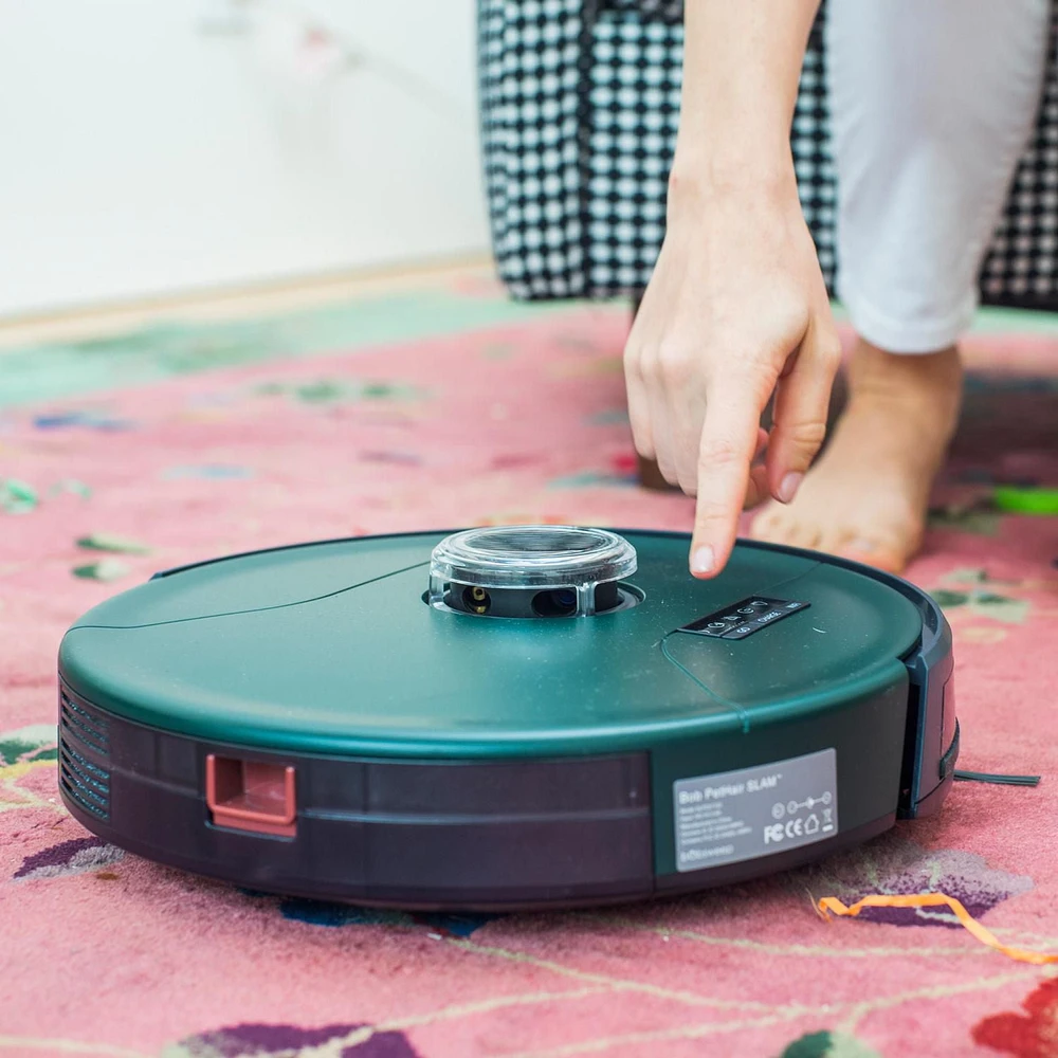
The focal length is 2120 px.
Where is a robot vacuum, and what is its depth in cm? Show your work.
Location: (504, 716)
Edge pixels: (59, 723), (954, 710)
Apparent span = sqrt((954 - 59)**2 + (723 - 710)**2) = 895 px
Real span ~ 33.3 cm
Depth = focal length * real span / apparent span = 2120 * 33.3 / 895 = 78.9 cm
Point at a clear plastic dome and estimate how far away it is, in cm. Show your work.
Location: (532, 570)
Edge pixels: (431, 572), (634, 570)
Apparent span = sqrt((634 - 431)**2 + (572 - 570)**2) = 203 px
Real span ~ 8.4 cm
Depth = focal length * real span / apparent span = 2120 * 8.4 / 203 = 87.7 cm
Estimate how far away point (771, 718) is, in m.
0.762
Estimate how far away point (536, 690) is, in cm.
78.3
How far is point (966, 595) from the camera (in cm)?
121.2
